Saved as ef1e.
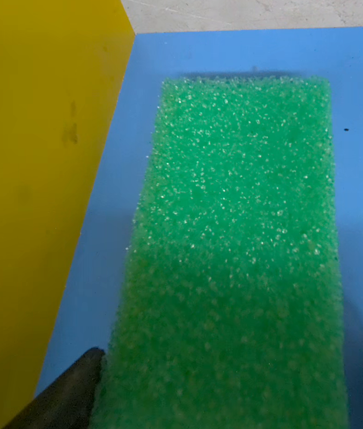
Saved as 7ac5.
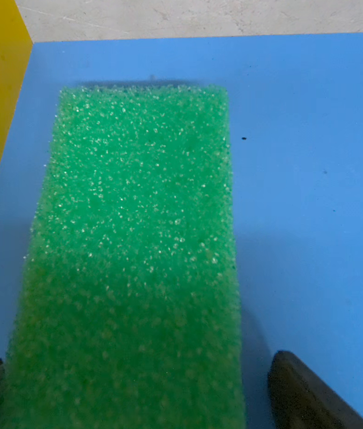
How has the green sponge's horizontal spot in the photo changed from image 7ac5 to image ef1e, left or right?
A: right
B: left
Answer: A
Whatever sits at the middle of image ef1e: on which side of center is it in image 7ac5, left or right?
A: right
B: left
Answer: B
